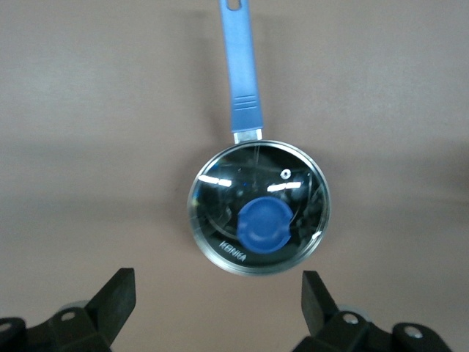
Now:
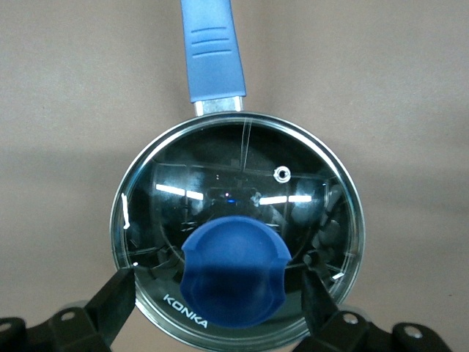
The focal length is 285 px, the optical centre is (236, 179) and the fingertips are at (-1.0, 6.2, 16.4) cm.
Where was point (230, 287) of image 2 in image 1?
[261, 234]
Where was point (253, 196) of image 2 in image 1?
[269, 186]
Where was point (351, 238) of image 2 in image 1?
[322, 208]
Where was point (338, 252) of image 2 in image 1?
[317, 218]
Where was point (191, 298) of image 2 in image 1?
[242, 238]
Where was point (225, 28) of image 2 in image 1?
[254, 95]
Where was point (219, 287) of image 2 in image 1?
[256, 232]
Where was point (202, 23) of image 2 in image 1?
[241, 93]
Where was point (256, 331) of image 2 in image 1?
[270, 263]
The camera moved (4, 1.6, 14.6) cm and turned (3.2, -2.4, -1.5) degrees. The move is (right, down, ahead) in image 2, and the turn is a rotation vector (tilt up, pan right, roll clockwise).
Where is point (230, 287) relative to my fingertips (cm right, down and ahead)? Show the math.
In image 1: (261, 234)
Lens distortion: small
Without the rotation = (261, 234) rotated by (-3.2, 2.4, 1.5) degrees = (272, 252)
Disparity in x = 272 − 230 = 42 px
Pixels from centre = 272 − 236 = 36 px
Depth = (focal length × move right − pixels from centre × move ahead) / disparity = (285 × 4 − 36 × 14.6) / 42 = (1140 − 525.6) / 42 = 614.4 / 42 = 14.6 cm
Right of the camera = (x − centre x) × depth / focal length = (230 − 236) × 14.6 / 285 = -0.3 cm
Down from the camera = (y − centre y) × depth / focal length = (287 − 179) × 14.6 / 285 = 5.5 cm
From the fingertips = (right, down, depth) − fingertips = (-0.3, 5.5, 14.6) − (-1.0, 6.2, 16.4) = (0.7, -0.7, -1.8) cm
Between the fingers? yes
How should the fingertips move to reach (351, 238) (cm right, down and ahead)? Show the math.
In image 1: (322, 208)
Lens distortion: small
Without the rotation = (322, 208) rotated by (-3.2, 2.4, 1.5) degrees = (335, 227)
Disparity in x = 335 − 351 = -16 px
Pixels from centre = 335 − 236 = 99 px
Depth = (focal length × move right − pixels from centre × move ahead) / disparity = (285 × 4 − 99 × 14.6) / (-16) = (1140 − 1445.4) / (-16) = -305.4 / (-16) = 19.1 cm
Right of the camera = (x − centre x) × depth / focal length = (351 − 236) × 19.1 / 285 = 7.7 cm
Down from the camera = (y − centre y) × depth / focal length = (238 − 179) × 19.1 / 285 = 4.0 cm
From the fingertips = (right, down, depth) − fingertips = (7.7, 4.0, 19.1) − (-1.0, 6.2, 16.4) = (8.7, -2.2, 2.7) cm
Between the fingers? no
